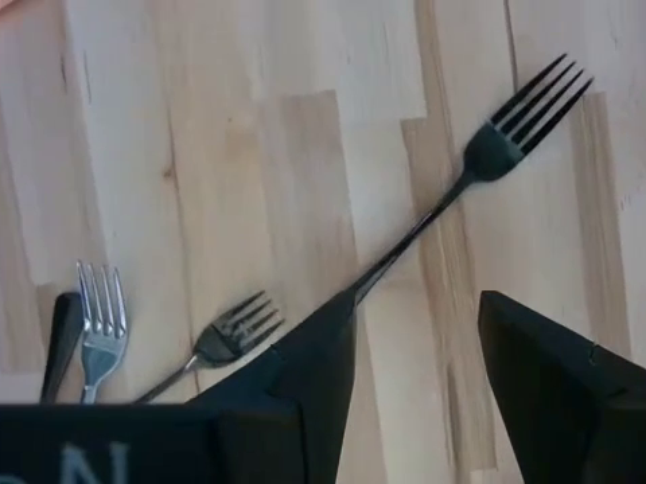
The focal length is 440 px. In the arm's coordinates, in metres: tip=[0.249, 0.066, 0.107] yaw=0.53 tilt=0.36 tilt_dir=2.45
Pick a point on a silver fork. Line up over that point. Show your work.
Silver fork: at (106, 323)
Spot straight below the gripper: (437, 272)
Gap right in the picture: about -0.174 m
Gap up in the picture: about -0.029 m
Picture right, in the arm's axes = (cos(yaw), sin(yaw)) = (cos(0.53), sin(0.53)) = (0.863, 0.506)
Picture up, in the arm's axes = (-sin(yaw), cos(yaw)) = (-0.506, 0.863)
Move = gap right * picture right + gap up * picture up = -0.174 * (0.863, 0.506) + (-0.029) * (-0.506, 0.863) = (-0.135, -0.113) m
Goal = tip + move = (0.249, 0.066) + (-0.135, -0.113) = (0.114, -0.047) m
Length of the move = sqrt((-0.135)^2 + (-0.113)^2) = 0.176 m
Lined up to begin with (within 0.02 m)? 0.176 >= 0.02, so no
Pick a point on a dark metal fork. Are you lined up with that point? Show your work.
Dark metal fork: at (237, 331)
Spot straight below the gripper: (437, 272)
Gap right in the picture: about -0.103 m
Gap up in the picture: about -0.031 m
Picture right, in the arm's axes = (cos(yaw), sin(yaw)) = (cos(0.53), sin(0.53)) = (0.863, 0.506)
Picture up, in the arm's axes = (-sin(yaw), cos(yaw)) = (-0.506, 0.863)
Move = gap right * picture right + gap up * picture up = -0.103 * (0.863, 0.506) + (-0.031) * (-0.506, 0.863) = (-0.073, -0.079) m
Goal = tip + move = (0.249, 0.066) + (-0.073, -0.079) = (0.176, -0.013) m
Length of the move = sqrt((-0.073)^2 + (-0.079)^2) = 0.108 m
Lined up (within 0.02 m)? 0.108 >= 0.02, so no
